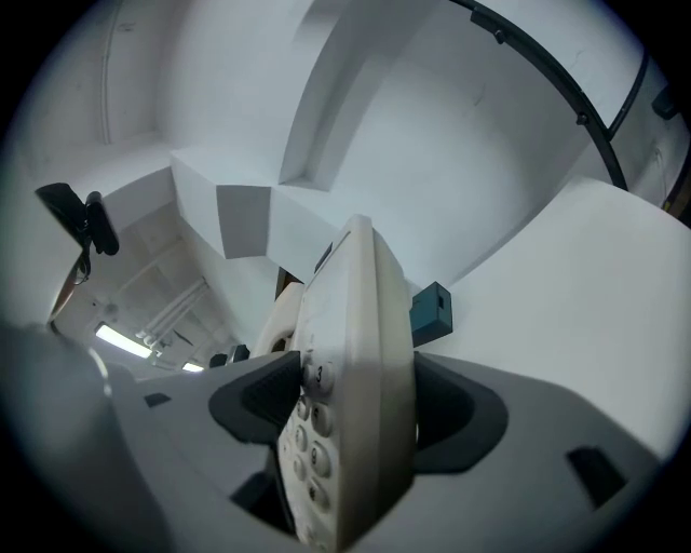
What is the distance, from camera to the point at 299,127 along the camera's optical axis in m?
0.422

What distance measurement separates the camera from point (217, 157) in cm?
51.1

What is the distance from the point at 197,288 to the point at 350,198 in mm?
2987

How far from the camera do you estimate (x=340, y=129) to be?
47.1 centimetres

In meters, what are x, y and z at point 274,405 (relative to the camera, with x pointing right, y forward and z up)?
(-0.036, 0.063, -0.064)

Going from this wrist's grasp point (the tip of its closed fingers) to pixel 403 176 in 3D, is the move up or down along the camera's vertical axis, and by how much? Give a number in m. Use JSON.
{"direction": "up", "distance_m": 0.391}

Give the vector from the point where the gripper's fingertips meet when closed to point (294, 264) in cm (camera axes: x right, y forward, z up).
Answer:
(-24.7, 64.6, 10.1)

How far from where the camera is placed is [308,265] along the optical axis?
71.0 cm

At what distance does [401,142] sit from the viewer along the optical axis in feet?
1.419

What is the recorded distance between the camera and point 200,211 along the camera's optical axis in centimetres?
57.2

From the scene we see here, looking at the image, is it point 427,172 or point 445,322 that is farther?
point 427,172

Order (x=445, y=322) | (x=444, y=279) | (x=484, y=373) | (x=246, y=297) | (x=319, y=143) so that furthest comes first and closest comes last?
(x=246, y=297) > (x=444, y=279) > (x=319, y=143) > (x=445, y=322) > (x=484, y=373)

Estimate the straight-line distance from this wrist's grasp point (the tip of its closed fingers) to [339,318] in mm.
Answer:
39

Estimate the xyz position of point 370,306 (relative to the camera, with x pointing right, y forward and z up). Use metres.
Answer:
(0.011, 0.078, -0.016)

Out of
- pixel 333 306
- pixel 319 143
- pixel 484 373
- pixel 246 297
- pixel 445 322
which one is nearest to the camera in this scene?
pixel 484 373

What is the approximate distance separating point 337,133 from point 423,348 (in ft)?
2.533

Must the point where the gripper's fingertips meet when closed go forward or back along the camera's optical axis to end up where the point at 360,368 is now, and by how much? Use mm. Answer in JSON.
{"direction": "back", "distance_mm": 45}

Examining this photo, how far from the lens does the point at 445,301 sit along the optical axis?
1.353 ft

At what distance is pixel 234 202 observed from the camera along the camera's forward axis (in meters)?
0.515

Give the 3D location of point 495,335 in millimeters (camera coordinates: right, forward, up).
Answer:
(301, 255, -125)

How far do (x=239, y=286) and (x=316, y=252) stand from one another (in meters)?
1.320

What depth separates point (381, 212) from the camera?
0.612m

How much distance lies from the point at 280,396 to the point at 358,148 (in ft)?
2.195

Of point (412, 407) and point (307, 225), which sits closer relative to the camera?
point (412, 407)

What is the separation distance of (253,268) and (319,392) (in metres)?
1.246

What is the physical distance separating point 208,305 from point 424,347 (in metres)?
4.326

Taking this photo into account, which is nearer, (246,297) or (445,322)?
(445,322)
